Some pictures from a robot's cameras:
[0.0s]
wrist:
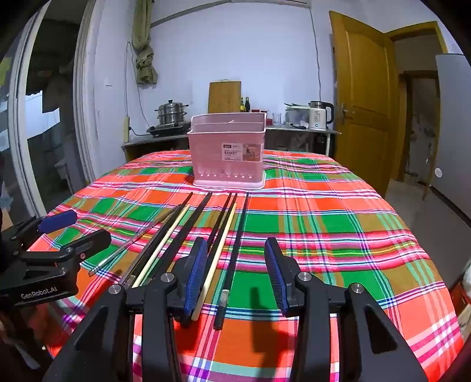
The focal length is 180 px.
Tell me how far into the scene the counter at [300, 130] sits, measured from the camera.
123.4 cm.

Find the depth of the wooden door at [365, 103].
114.3 cm.

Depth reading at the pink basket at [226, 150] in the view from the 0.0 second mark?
32.2 cm.

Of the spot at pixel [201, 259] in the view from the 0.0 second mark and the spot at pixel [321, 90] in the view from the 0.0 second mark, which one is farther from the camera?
The spot at pixel [321, 90] in the view from the 0.0 second mark.

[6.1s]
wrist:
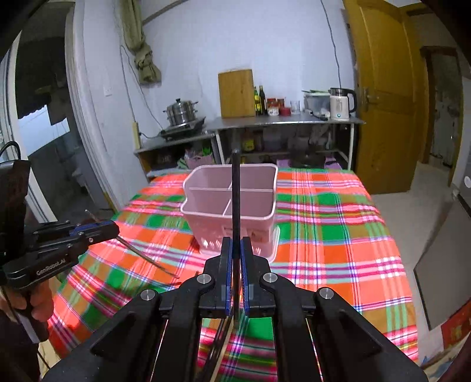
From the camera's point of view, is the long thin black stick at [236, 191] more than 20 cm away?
No.

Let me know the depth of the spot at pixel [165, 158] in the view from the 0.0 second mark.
61.0 cm.

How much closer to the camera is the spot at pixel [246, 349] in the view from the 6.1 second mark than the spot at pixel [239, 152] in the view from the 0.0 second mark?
14.3 cm.

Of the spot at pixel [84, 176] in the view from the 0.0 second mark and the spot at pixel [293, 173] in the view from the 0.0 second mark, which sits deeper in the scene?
The spot at pixel [84, 176] in the view from the 0.0 second mark.

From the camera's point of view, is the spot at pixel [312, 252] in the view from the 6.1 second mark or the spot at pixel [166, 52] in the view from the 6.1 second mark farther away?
The spot at pixel [166, 52] in the view from the 6.1 second mark.

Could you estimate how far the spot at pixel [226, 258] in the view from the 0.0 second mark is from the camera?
19.0 cm.

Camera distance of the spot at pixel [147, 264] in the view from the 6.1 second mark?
32.4 cm.

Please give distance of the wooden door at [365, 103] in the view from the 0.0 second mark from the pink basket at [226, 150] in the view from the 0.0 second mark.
163.6 cm.

